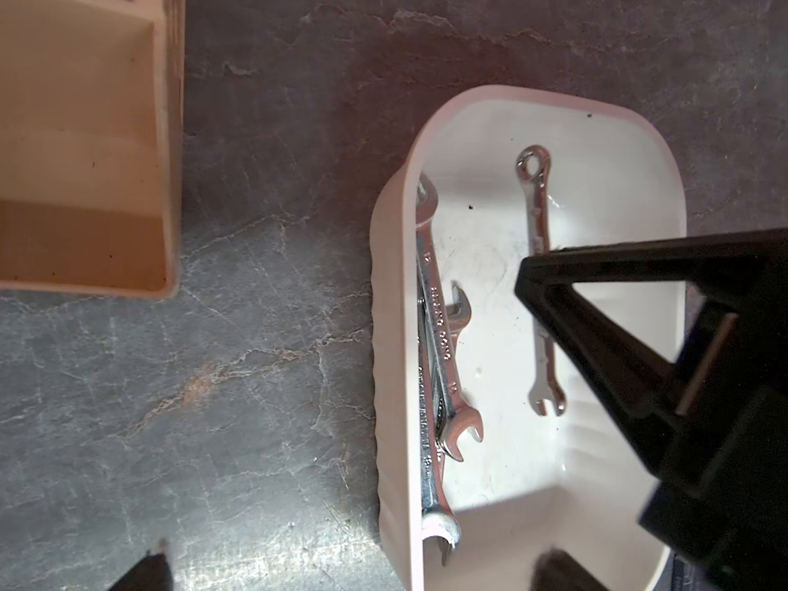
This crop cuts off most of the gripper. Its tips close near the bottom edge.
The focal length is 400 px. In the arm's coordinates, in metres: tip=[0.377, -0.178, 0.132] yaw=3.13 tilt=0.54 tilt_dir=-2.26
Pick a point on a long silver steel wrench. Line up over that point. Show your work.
Long silver steel wrench: at (439, 525)
Spot straight below the gripper: (270, 436)
Offset right in the image ≈ 0.093 m
Offset up in the image ≈ -0.053 m
Image right, in the arm's axes = (cos(yaw), sin(yaw)) = (cos(3.13), sin(3.13)) = (-1.000, 0.012)
Image up, in the arm's axes = (-sin(yaw), cos(yaw)) = (-0.012, -1.000)
Move = offset right · image right + offset up · image up = 0.093 · (-1.000, 0.012) + (-0.053) · (-0.012, -1.000) = (-0.092, 0.054) m
Goal = tip + move = (0.377, -0.178) + (-0.092, 0.054) = (0.285, -0.124) m
Distance to move = √((-0.092)² + 0.054²) = 0.107 m
Lined up already (within 0.02 m)? 0.107 ≥ 0.02, so no
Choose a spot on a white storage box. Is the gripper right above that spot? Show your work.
White storage box: at (555, 483)
Spot straight below the gripper: (270, 436)
Offset right in the image ≈ 0.190 m
Offset up in the image ≈ -0.047 m
Image right, in the arm's axes = (cos(yaw), sin(yaw)) = (cos(3.13), sin(3.13)) = (-1.000, 0.012)
Image up, in the arm's axes = (-sin(yaw), cos(yaw)) = (-0.012, -1.000)
Move = offset right · image right + offset up · image up = 0.190 · (-1.000, 0.012) + (-0.047) · (-0.012, -1.000) = (-0.189, 0.049) m
Goal = tip + move = (0.377, -0.178) + (-0.189, 0.049) = (0.188, -0.129) m
Distance to move = √((-0.189)² + 0.049²) = 0.195 m
Lined up (within 0.02 m)? 0.195 ≥ 0.02, so no
